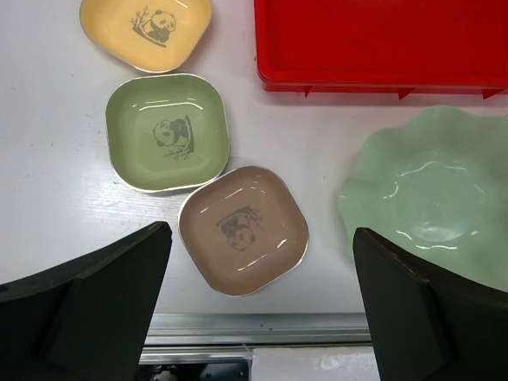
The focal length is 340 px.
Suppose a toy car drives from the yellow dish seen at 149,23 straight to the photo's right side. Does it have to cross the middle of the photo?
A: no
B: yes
B: yes
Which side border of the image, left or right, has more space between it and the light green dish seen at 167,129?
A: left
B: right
B: right
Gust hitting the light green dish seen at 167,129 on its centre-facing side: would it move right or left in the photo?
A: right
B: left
B: left
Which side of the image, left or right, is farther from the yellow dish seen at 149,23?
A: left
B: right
B: right
